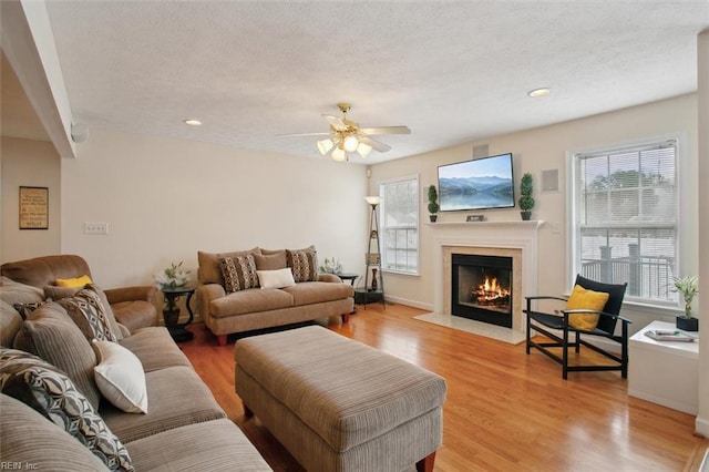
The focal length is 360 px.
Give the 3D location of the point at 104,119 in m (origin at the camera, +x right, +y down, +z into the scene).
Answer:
(-2.66, -1.24, 3.81)

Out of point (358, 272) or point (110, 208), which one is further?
point (358, 272)

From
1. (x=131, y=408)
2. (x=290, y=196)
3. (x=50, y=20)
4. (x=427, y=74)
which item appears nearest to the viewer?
(x=131, y=408)

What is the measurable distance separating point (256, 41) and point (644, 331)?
3591mm

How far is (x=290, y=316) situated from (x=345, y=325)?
2.56 feet

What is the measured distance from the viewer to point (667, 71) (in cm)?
268

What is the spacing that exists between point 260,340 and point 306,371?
63 cm

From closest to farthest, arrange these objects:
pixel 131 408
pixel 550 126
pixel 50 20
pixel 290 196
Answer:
pixel 131 408 → pixel 50 20 → pixel 550 126 → pixel 290 196

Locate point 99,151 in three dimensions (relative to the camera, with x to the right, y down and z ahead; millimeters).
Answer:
(-3001, -996, 4211)

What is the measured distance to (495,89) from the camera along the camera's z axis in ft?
9.86

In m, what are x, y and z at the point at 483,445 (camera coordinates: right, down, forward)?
(0.75, 1.23, 2.09)

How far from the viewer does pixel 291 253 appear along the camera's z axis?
5.08 m

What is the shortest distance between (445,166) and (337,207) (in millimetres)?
1987

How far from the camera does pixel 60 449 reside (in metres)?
0.69

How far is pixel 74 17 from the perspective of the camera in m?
1.99

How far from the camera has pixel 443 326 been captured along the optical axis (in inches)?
181

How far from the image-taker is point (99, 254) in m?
4.23

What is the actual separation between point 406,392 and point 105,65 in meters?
2.96

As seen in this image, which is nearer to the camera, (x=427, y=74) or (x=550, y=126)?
(x=427, y=74)

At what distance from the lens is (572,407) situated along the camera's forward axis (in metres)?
2.54

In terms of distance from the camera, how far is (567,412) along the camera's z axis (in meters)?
2.46

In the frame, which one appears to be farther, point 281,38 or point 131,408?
point 281,38

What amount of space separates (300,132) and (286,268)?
1795mm
